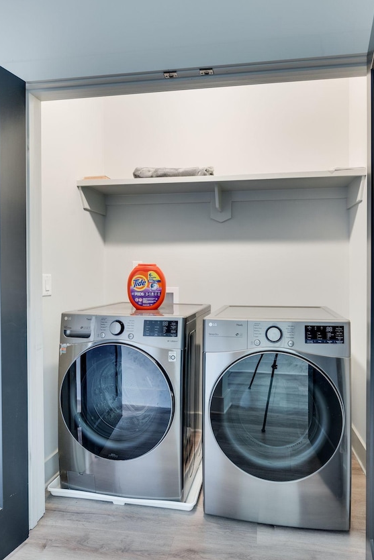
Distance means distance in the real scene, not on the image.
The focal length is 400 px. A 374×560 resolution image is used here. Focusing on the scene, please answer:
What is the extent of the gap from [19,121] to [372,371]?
157 cm

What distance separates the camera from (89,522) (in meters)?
1.71

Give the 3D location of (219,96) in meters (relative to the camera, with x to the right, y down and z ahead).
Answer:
(0.21, -1.18, 2.63)

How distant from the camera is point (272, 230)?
257 centimetres

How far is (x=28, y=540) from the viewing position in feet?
5.21

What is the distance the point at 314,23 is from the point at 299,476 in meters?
1.66

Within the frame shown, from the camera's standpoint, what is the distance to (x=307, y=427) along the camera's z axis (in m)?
1.65

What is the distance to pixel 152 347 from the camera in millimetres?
1803

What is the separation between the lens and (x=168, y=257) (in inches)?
106

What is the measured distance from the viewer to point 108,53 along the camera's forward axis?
57.6 inches

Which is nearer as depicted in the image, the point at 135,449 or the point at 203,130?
the point at 135,449

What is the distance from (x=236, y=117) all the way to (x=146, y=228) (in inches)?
36.2

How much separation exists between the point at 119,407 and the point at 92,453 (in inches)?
9.9

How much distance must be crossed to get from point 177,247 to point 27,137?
1221mm

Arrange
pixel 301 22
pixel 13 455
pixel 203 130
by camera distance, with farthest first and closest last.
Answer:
pixel 203 130
pixel 13 455
pixel 301 22

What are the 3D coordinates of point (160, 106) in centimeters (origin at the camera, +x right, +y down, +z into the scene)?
(-18, -115, 272)

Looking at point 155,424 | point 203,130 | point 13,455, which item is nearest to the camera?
point 13,455

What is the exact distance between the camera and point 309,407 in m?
1.65

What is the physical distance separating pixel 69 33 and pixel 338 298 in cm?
198

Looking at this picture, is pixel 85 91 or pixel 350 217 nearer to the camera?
pixel 85 91

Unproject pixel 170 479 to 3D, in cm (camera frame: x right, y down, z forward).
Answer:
(-8, 90, 179)

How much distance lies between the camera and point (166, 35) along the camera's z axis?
52.5 inches

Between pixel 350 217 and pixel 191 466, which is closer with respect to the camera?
pixel 191 466
